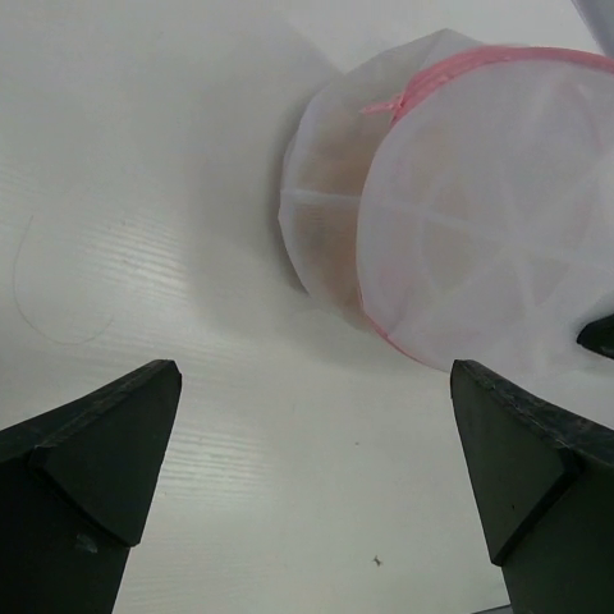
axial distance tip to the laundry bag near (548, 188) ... 0.10 meters
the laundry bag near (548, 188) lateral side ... right
